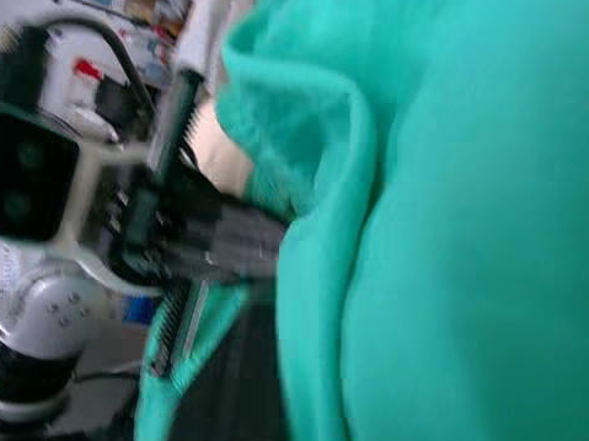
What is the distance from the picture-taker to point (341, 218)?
7.1 centimetres

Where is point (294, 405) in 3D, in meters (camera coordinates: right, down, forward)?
(0.000, 0.023, 0.059)

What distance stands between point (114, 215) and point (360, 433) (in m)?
0.142

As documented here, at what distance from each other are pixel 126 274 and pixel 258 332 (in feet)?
0.418

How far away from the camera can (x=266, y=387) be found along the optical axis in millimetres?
61

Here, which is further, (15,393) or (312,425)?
(15,393)

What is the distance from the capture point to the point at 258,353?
0.217 feet

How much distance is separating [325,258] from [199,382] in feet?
0.081

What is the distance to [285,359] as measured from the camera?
0.211ft

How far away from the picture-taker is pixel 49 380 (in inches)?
11.90

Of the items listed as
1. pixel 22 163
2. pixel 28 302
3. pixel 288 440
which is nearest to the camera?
pixel 288 440

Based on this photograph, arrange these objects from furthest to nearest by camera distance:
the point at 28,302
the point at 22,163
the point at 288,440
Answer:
the point at 28,302 > the point at 22,163 > the point at 288,440

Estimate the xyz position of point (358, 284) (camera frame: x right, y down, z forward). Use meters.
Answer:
(0.009, 0.009, 0.067)

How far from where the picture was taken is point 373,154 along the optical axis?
0.074 m

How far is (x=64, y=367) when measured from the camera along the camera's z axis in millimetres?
300

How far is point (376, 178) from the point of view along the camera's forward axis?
2.87 inches

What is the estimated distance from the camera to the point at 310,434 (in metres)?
0.057

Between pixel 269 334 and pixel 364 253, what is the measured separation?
0.018 metres

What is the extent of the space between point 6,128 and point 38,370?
19.3cm

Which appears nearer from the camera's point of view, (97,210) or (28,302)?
(97,210)

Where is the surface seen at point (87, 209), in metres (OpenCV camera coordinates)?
(-0.075, -0.004, 0.179)
